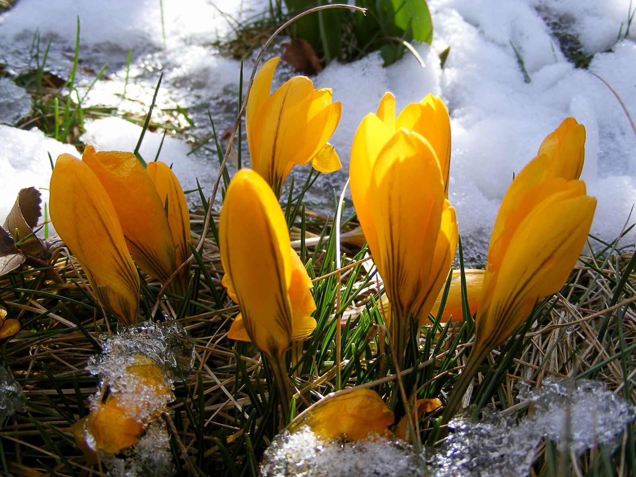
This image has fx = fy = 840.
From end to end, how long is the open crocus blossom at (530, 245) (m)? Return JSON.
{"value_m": 0.074}
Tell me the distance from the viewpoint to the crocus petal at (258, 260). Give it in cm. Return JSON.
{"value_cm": 18.0}
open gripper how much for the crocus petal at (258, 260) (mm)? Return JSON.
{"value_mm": 14}
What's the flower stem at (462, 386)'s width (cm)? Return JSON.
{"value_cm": 0.3}
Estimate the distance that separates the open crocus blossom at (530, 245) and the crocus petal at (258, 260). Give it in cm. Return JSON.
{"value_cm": 6.0}
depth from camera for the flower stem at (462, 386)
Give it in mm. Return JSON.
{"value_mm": 210}
